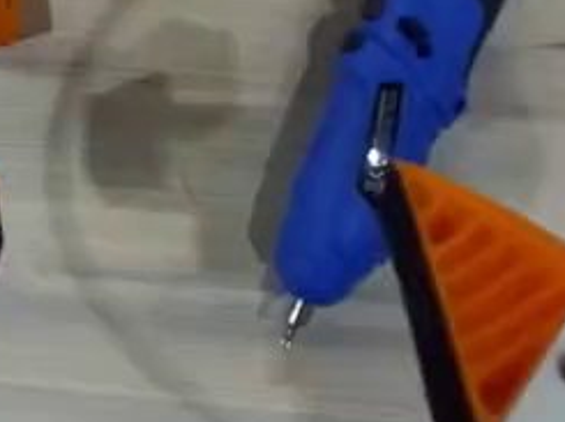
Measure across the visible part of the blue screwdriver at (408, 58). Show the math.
Physical size ≈ 4.9 cm
Opposite edges: (348, 35), (466, 80)
Apparent size = √((466 - 348)² + (80 - 35)²) = 126 px
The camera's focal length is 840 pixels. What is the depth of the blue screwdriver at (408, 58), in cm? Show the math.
Depth = focal length × physical size / apparent size = 840 × 4.9 / 126 = 32.7 cm
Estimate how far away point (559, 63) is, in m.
0.361
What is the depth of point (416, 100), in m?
0.323
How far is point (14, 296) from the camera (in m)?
0.390
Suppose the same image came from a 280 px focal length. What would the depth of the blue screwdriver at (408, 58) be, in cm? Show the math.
Depth = focal length × physical size / apparent size = 280 × 4.9 / 126 = 10.9 cm
